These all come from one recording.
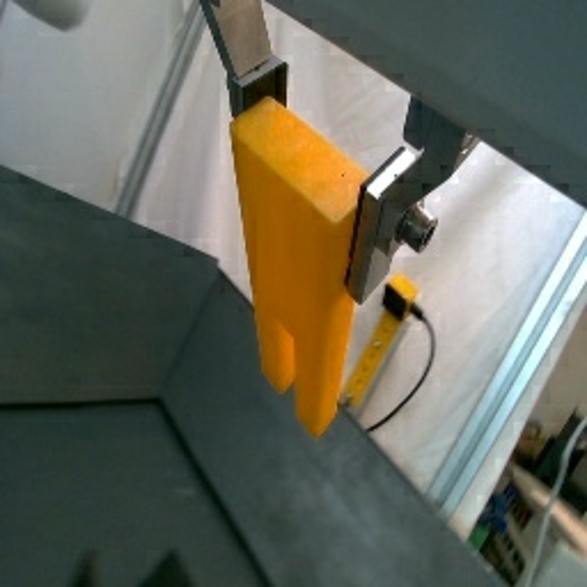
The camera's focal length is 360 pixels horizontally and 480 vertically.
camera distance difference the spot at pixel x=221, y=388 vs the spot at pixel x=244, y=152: 43.8 cm.
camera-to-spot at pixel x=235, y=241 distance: 79.1 cm.
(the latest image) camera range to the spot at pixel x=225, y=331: 62.5 cm.
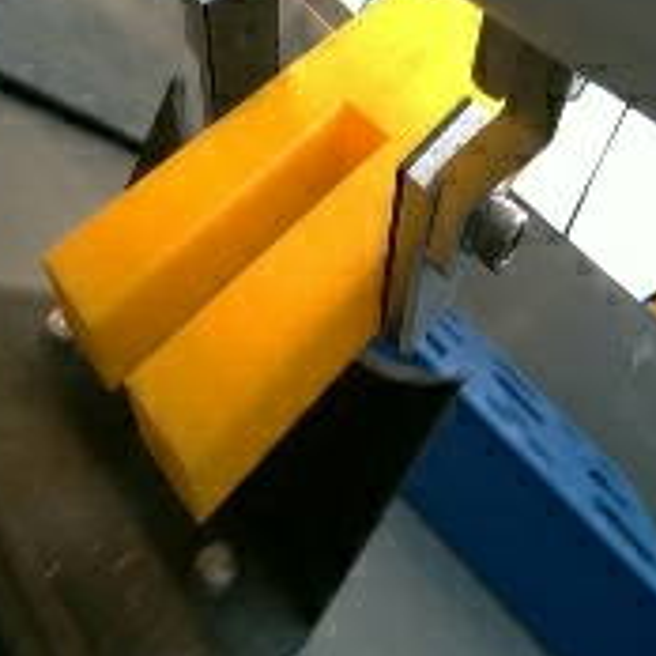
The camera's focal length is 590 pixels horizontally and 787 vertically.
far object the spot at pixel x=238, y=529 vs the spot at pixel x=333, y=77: The spot at pixel x=238, y=529.
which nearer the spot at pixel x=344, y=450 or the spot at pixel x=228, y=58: The spot at pixel x=228, y=58.
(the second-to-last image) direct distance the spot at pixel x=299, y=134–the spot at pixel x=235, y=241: 67.7 cm.
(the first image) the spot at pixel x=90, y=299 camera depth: 48.4 cm.
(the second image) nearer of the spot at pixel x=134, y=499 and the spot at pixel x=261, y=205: The spot at pixel x=261, y=205.
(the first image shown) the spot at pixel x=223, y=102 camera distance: 86.6 cm.
